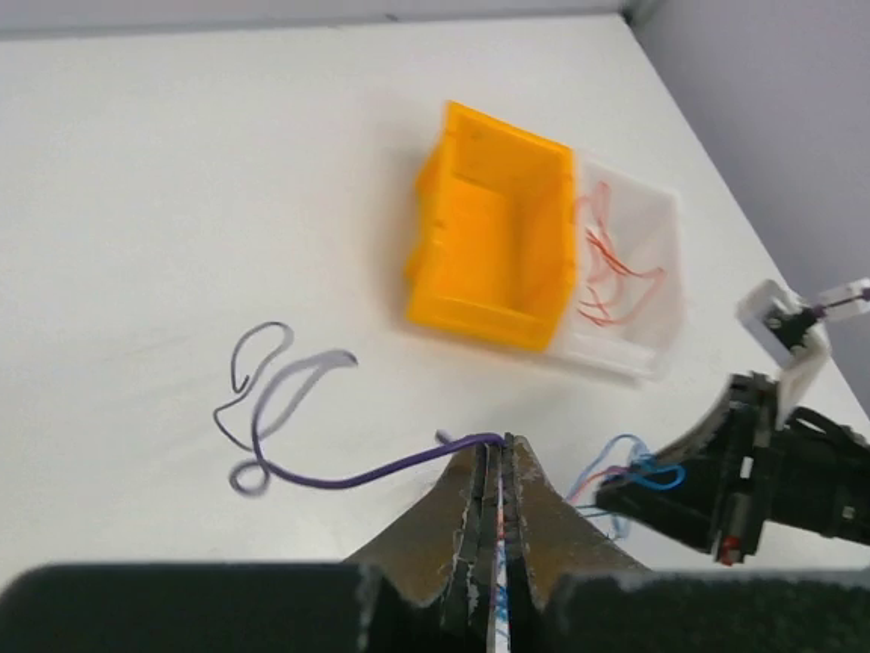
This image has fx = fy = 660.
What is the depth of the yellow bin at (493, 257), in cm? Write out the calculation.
Actual size ≈ 18.0 cm
Opposite edges: (470, 334), (521, 130)
Size in the image = √((521 − 470)² + (334 − 130)²) = 210 px
Depth = focal length × actual size / size in the image = 660 × 18.0 / 210 = 56.6 cm
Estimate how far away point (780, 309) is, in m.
0.352
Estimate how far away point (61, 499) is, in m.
0.388
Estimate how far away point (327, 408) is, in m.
0.479
